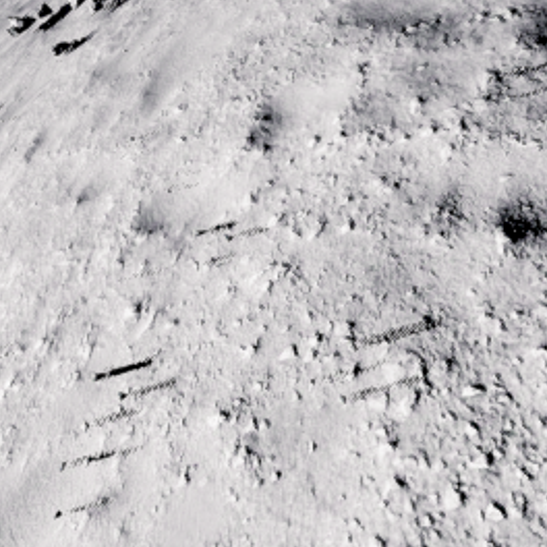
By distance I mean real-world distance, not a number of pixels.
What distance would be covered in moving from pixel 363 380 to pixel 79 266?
3.00 meters

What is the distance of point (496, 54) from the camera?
3590 mm

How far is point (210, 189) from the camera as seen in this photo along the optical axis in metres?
4.46

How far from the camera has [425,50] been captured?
4.05m

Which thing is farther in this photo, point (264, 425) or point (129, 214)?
point (129, 214)

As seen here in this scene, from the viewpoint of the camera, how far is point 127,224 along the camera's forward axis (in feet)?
16.2

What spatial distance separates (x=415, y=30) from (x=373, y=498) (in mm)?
3183

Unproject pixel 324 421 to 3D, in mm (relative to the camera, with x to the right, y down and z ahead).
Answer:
(215, 583, 2629)

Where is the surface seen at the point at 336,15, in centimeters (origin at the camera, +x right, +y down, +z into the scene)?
(52, -204, 515)

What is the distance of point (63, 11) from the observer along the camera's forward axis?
1341 centimetres

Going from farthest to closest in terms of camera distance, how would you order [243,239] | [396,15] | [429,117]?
[396,15] > [243,239] > [429,117]

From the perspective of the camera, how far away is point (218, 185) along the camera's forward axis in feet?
14.5

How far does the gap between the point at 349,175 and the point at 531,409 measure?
6.04ft

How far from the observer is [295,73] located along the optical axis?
16.0ft

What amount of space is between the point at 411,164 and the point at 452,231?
2.02 ft

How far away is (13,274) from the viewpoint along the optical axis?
5.78 metres

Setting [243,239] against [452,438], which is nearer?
[452,438]

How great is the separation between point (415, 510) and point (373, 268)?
119 centimetres

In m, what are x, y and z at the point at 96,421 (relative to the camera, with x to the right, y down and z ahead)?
(-0.91, 0.77, 3.62)

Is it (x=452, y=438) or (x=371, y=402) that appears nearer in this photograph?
(x=452, y=438)

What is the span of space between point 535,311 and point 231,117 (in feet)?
10.4

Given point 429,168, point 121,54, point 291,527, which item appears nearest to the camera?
point 291,527

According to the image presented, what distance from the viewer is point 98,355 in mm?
4044
